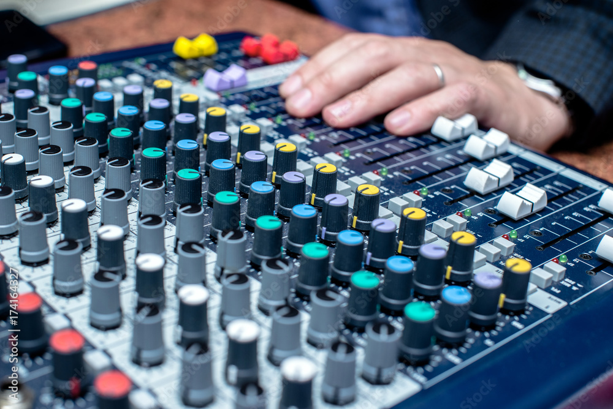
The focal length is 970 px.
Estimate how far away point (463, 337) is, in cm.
27.5
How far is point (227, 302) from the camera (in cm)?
27.0
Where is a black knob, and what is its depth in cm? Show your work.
Location: (67, 362)
Endpoints: (66, 328), (68, 398)
Span in pixels = √((68 − 66)² + (398 − 328)²) = 70 px
Real span ≈ 1.8 cm
Distance = focal length × real span / span in pixels = 970 × 1.8 / 70 = 24.9 cm
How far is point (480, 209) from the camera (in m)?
0.342
